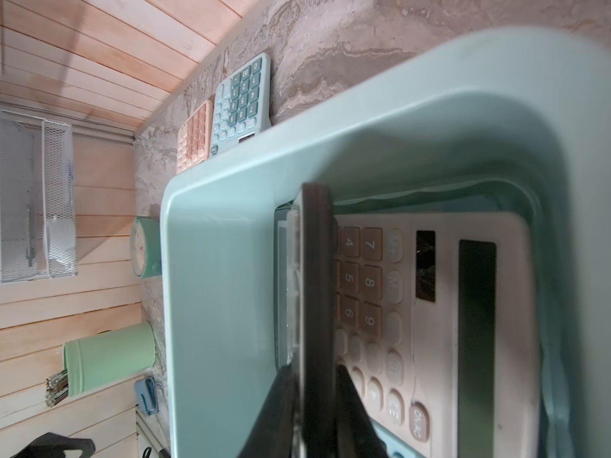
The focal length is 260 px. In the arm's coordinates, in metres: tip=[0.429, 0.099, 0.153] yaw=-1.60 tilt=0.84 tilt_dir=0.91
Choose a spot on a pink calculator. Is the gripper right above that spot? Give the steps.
Pink calculator: pixel (421, 302)
Spot straight below the gripper: (398, 326)
Error right in the picture: about 0.014 m
Error up in the picture: about 0.015 m
Picture right, in the arm's axes = (cos(yaw), sin(yaw)) = (cos(-1.60), sin(-1.60)) = (-0.029, -1.000)
Picture up, in the arm's axes = (-sin(yaw), cos(yaw)) = (1.000, -0.029)
Move = error right * picture right + error up * picture up = 0.014 * (-0.029, -1.000) + 0.015 * (1.000, -0.029) = (0.015, -0.014) m
Goal = tip + move = (0.429, 0.099) + (0.015, -0.014) = (0.444, 0.085) m
Distance to move = sqrt(0.015^2 + (-0.014)^2) = 0.021 m
Lined up (within 0.02 m)? 0.021 >= 0.02, so no
